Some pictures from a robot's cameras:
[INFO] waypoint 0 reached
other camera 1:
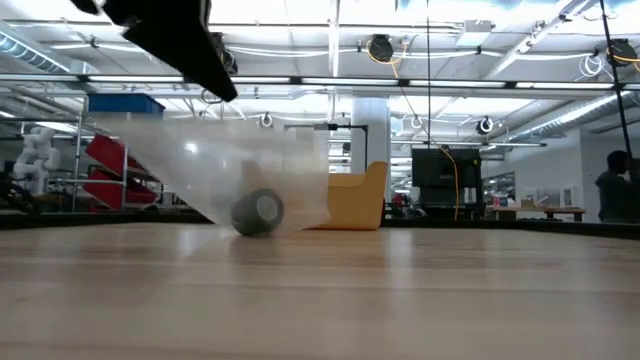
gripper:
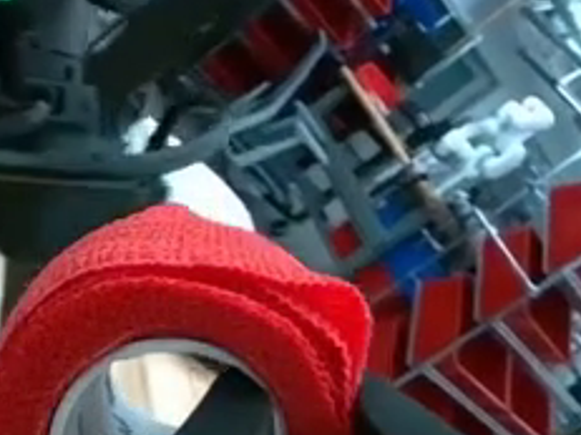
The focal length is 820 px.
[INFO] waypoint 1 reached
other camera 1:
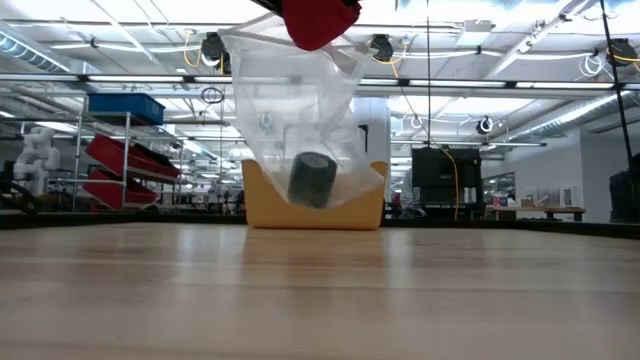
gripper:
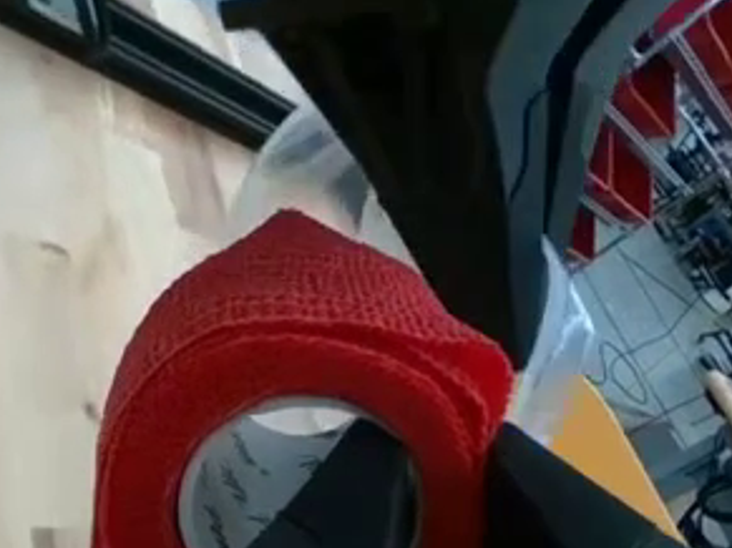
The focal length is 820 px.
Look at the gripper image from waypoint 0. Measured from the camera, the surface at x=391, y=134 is 4.1 meters away.
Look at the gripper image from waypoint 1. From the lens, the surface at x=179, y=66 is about 0.6 meters away.
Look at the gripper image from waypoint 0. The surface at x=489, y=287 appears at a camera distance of 3.3 meters.
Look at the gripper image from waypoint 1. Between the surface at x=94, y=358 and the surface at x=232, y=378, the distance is 0.3 meters.
